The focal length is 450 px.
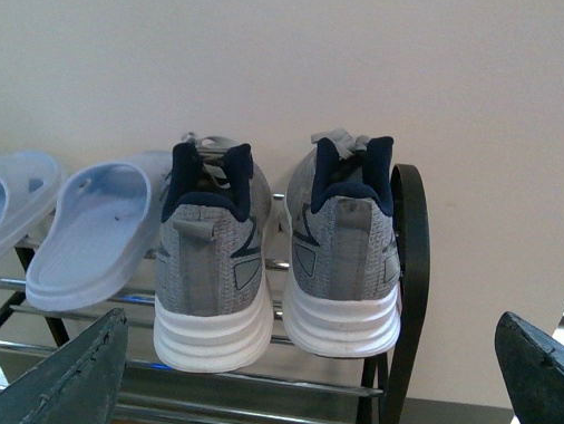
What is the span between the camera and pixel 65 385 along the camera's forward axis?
0.237ft

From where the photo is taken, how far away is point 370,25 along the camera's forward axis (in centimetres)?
42.9

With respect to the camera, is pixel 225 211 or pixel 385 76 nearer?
pixel 225 211

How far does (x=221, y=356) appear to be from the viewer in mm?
284

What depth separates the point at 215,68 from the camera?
466 millimetres

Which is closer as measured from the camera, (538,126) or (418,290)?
(418,290)

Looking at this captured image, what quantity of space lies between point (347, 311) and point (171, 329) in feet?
0.373

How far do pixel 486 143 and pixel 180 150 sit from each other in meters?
0.323

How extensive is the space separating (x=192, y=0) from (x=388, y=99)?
0.219 meters

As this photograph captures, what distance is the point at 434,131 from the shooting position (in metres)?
0.470

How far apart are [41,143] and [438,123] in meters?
0.454

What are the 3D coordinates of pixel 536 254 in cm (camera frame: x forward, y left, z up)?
(52.3, -30.1, -5.1)

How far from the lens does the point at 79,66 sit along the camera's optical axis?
482mm

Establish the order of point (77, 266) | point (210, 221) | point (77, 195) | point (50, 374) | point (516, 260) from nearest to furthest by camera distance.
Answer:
point (50, 374) → point (210, 221) → point (77, 266) → point (77, 195) → point (516, 260)

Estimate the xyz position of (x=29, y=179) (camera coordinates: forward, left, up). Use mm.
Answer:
(465, 268, 35)

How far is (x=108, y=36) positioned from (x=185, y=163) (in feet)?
0.791

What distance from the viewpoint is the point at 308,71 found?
457 millimetres

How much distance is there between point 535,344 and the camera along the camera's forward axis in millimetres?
85

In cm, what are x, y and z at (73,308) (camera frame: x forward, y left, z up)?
(31.5, 15.1, -7.0)

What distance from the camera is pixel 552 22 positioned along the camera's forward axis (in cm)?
41.2

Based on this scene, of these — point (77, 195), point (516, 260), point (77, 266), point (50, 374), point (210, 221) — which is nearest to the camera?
point (50, 374)

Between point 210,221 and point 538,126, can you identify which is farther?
point 538,126

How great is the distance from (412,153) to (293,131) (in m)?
0.131
